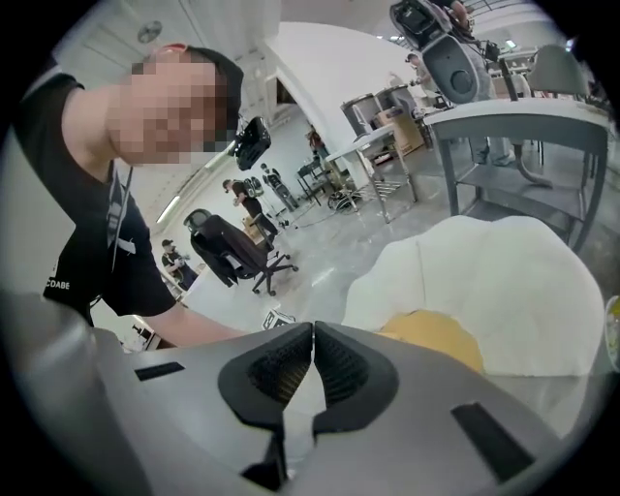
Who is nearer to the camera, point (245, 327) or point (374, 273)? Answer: point (374, 273)
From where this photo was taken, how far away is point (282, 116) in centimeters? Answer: 343
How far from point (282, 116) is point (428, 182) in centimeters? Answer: 449
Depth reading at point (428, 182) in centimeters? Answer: 108
